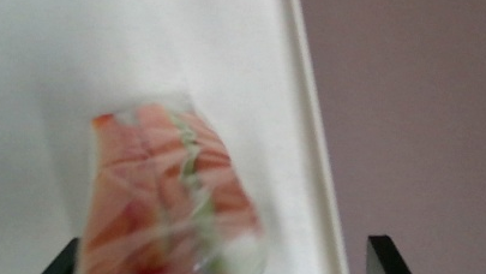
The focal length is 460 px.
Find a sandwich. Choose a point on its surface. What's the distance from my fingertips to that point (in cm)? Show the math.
Where the fingertips would meet: at (236, 241), depth ~ 15.5 cm
Sandwich: at (171, 232), depth ~ 13.6 cm
Forward = object depth - fingertip depth = 13.6 - 15.5 = -1.9 cm
Right of the fingertips ~ -1.8 cm
Down from the fingertips ~ -0.9 cm
Distance = sqrt(forward**2 + right**2 + down**2) = sqrt((-1.9)**2 + (-1.8)**2 + (-0.9)**2) = 2.8 cm
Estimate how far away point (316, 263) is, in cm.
22.9
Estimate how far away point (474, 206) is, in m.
0.260
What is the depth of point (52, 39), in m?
0.212
